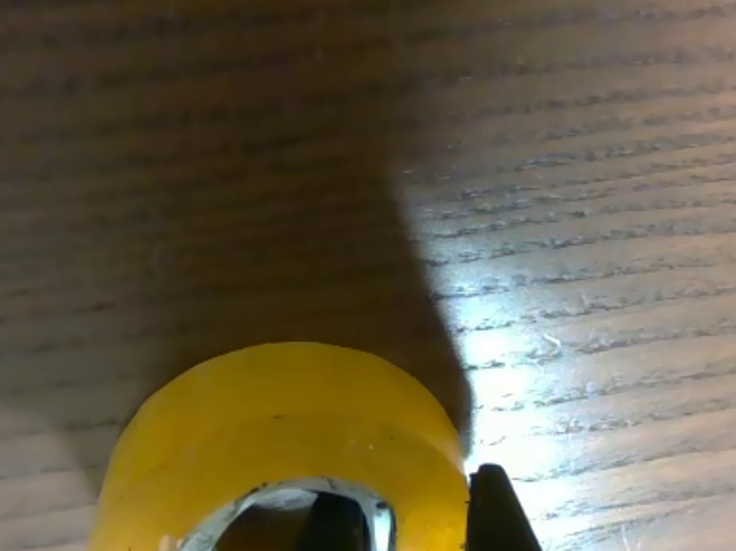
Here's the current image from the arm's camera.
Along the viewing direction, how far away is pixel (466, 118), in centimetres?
That's 8.0 centimetres.
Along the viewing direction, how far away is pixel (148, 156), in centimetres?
That's 7.8 centimetres.
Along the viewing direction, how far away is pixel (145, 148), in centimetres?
That's 7.7 centimetres.
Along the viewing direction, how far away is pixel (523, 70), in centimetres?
That's 7.8 centimetres.
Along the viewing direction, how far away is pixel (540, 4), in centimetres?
That's 7.5 centimetres.
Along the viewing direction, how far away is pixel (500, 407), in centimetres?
That's 10.0 centimetres.
